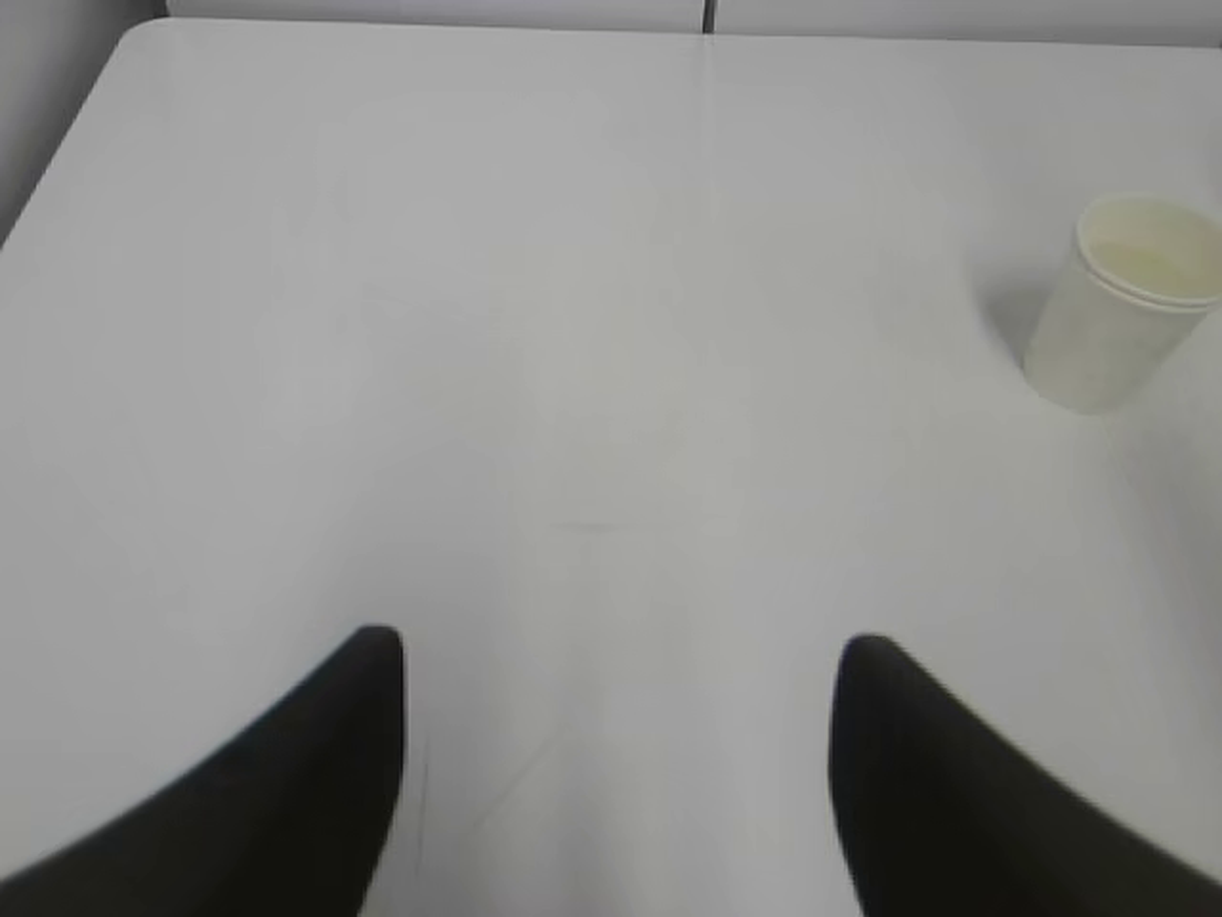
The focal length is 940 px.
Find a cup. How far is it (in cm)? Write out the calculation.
Location: (1117, 344)
Edges: (1088, 413), (1173, 202)
Size in the image = sqrt((1173 - 1088)^2 + (413 - 202)^2) = 227 px
Physical size: about 10.3 cm
Depth = focal length * physical size / size in the image = 940 * 10.3 / 227 = 42.7 cm
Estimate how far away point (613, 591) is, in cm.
38.3
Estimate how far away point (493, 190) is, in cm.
54.8
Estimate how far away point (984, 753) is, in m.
0.085
